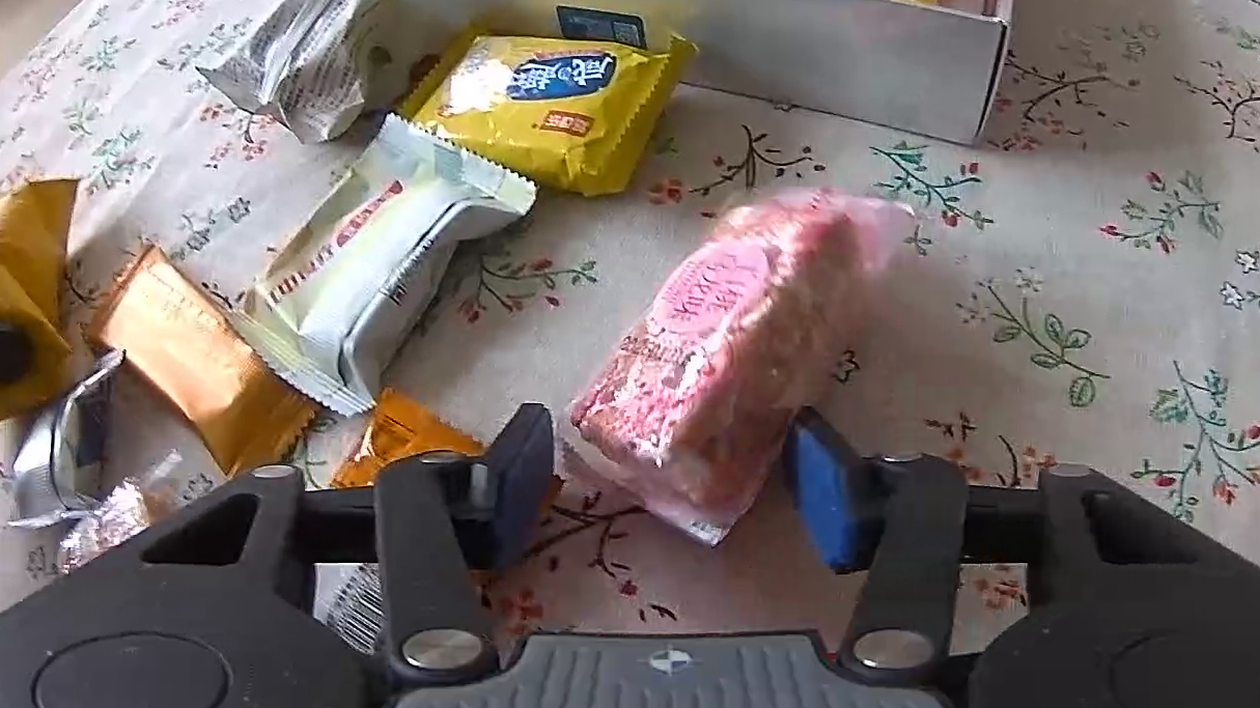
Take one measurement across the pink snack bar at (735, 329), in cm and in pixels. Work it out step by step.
Real span ≈ 3.6 cm
Edge pixels: (667, 278), (817, 390)
Apparent span = √((817 - 667)² + (390 - 278)²) = 187 px
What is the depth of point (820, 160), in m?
0.226
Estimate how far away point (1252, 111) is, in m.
0.237
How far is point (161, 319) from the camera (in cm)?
19.4
